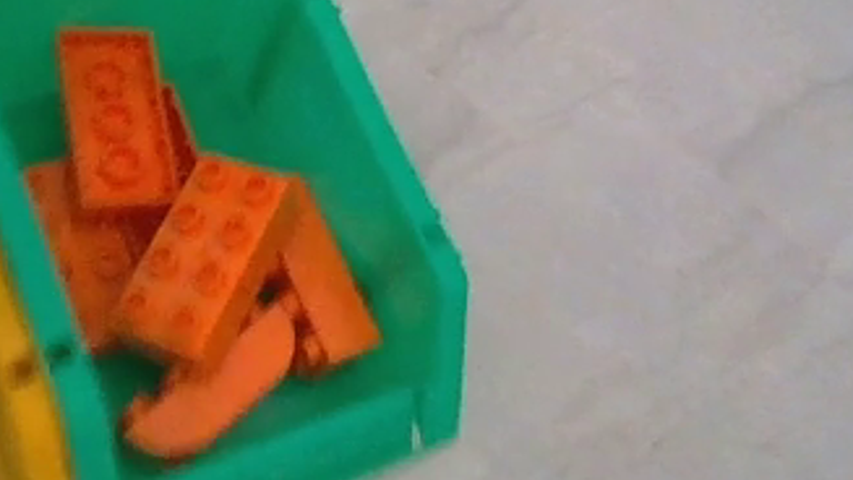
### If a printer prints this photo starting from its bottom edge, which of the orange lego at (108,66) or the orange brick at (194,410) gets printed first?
The orange brick

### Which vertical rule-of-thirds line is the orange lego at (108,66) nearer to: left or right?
Left

